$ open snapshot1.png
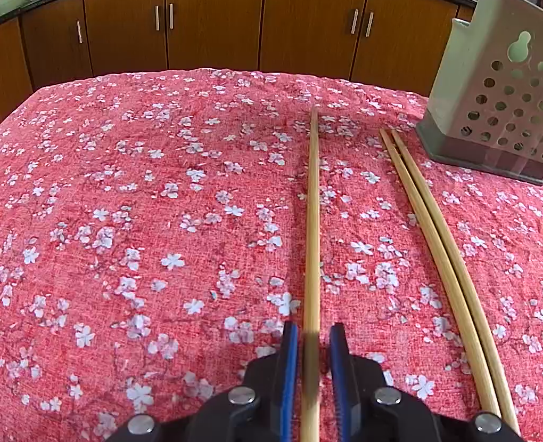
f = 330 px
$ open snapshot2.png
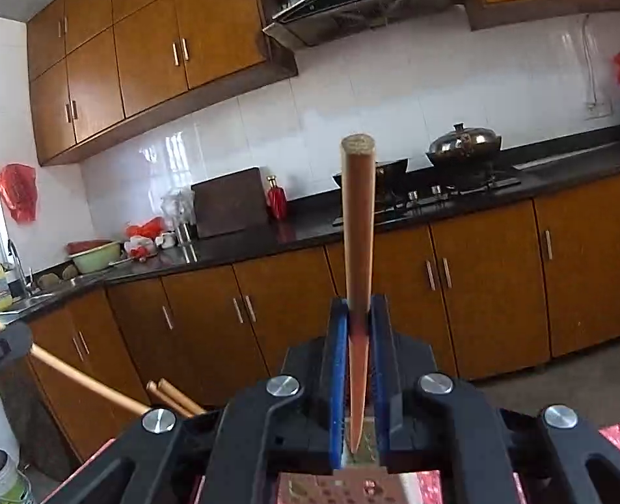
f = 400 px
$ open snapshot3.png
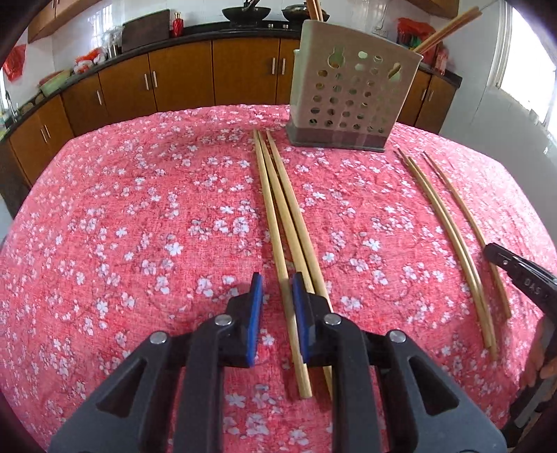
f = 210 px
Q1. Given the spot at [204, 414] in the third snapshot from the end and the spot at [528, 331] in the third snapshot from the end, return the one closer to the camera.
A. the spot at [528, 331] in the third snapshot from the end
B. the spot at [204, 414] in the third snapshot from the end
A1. B.

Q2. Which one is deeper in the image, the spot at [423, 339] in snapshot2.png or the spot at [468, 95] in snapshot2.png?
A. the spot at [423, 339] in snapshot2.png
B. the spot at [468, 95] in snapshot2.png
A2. B.

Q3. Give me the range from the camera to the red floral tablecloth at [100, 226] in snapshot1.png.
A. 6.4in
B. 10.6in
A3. A.

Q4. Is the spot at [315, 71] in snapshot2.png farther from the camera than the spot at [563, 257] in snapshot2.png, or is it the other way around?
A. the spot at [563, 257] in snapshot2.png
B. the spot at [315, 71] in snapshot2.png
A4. B.

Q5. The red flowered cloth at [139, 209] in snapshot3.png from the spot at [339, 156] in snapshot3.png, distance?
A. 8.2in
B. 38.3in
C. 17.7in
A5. A.

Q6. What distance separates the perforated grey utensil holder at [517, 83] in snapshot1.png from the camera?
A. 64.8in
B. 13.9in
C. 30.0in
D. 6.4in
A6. D.

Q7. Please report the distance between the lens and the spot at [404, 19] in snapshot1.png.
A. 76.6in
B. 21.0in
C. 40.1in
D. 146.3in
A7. C.

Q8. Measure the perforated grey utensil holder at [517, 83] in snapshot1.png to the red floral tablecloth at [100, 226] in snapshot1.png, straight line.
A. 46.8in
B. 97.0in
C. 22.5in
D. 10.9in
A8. D.

